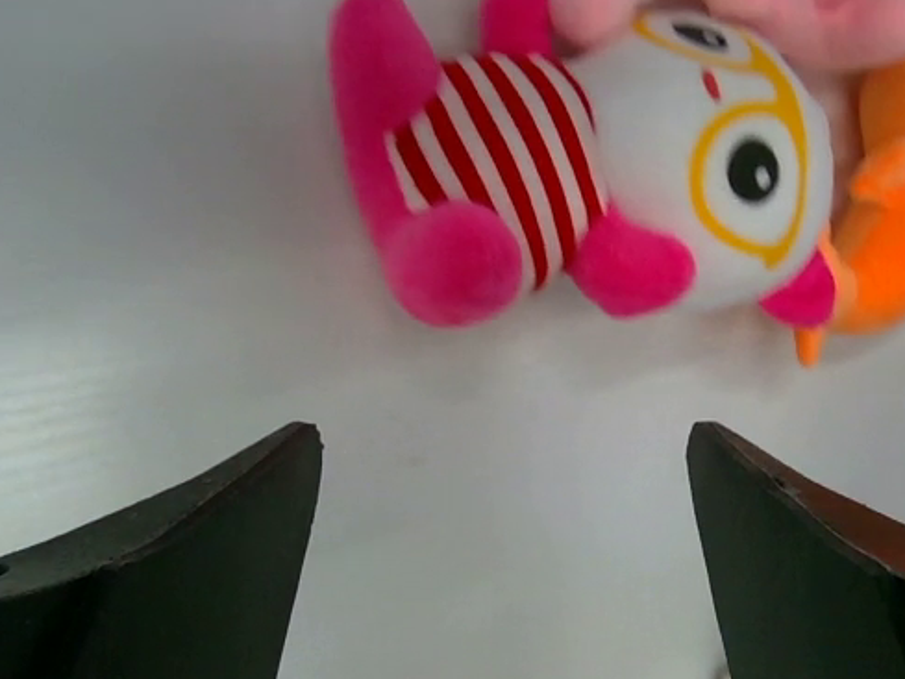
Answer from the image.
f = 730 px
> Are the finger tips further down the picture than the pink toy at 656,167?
Yes
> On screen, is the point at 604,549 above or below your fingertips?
Below
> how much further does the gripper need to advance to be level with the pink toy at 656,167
Approximately 0.118 meters
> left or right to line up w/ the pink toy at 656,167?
Right
